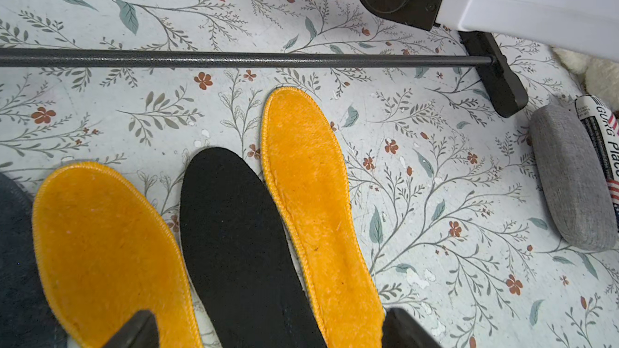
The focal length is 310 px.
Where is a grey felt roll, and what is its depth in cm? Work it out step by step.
Location: (573, 181)
Endpoints: (542, 187), (601, 169)
Span in the image = √((601 - 542)² + (187 - 169)²) = 62 px
Real span ≈ 6.7 cm
Depth = focal length · real span / span in the image = 310 · 6.7 / 62 = 33.5 cm
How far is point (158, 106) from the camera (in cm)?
26.4
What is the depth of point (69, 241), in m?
0.202
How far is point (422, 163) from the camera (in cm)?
31.4
